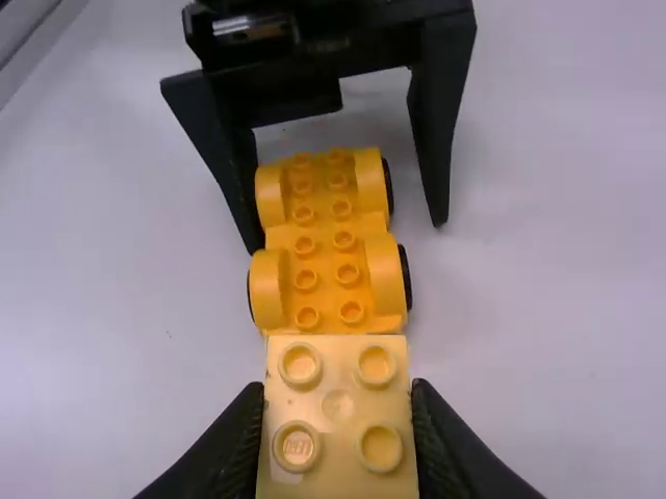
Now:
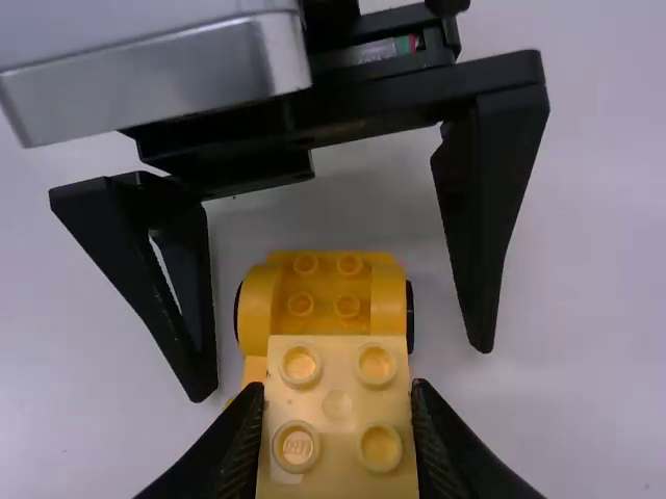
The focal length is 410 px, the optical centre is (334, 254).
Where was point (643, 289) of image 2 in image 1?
[628, 227]
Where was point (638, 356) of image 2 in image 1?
[610, 277]
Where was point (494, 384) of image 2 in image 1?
[474, 284]
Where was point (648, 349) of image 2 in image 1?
[621, 273]
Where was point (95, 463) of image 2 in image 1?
[152, 303]
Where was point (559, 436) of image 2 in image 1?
[522, 327]
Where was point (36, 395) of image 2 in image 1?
[118, 256]
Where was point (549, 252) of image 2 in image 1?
[547, 191]
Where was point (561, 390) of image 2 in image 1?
[532, 295]
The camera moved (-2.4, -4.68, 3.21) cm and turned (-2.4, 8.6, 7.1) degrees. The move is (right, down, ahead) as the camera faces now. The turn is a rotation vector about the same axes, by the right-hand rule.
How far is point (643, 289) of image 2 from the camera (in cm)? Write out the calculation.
Match in image 1: (628, 227)
Lens distortion: small
Corrected for the turn = (628, 227) rotated by (2.4, -8.6, -7.1) degrees = (539, 183)
Parallax in y = 183 − 289 = -106 px
Pixels from centre = 183 − 254 = -71 px
Depth = (focal length × move down − pixels from centre × move ahead) ÷ parallax = (410 × (-4.68) − (-71) × 3.21) ÷ (-106) = (-1918.8 − (-227.91)) ÷ (-106) = -1690.89 ÷ (-106) = 16.0 cm
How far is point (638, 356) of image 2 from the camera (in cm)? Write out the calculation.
Match in image 1: (610, 277)
Lens distortion: small
Corrected for the turn = (610, 277) rotated by (2.4, -8.6, -7.1) degrees = (528, 231)
Parallax in y = 231 − 356 = -125 px
Pixels from centre = 231 − 254 = -23 px
Depth = (focal length × move down − pixels from centre × move ahead) ÷ parallax = (410 × (-4.68) − (-23) × 3.21) ÷ (-125) = (-1918.8 − (-73.83)) ÷ (-125) = -1844.97 ÷ (-125) = 14.8 cm
